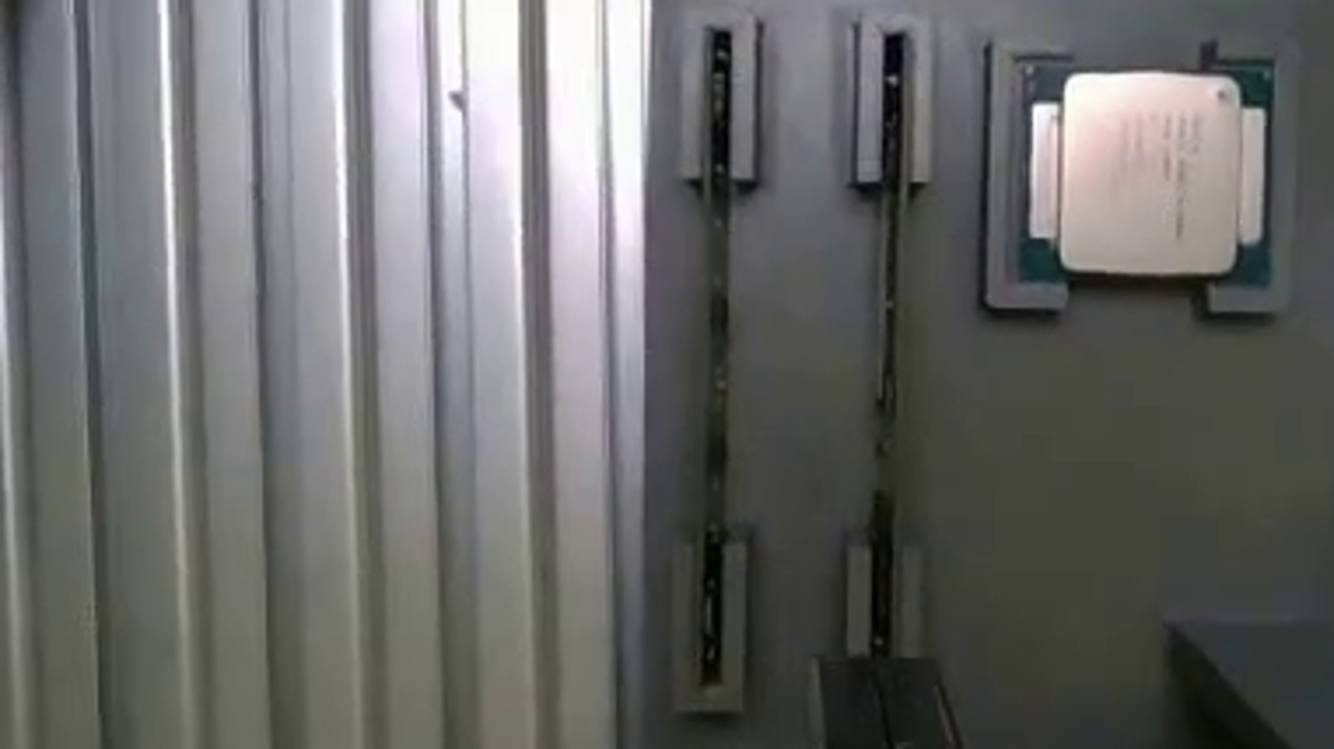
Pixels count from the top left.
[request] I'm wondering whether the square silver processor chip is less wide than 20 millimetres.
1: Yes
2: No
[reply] 2
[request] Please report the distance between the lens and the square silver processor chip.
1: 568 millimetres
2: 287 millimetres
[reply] 2
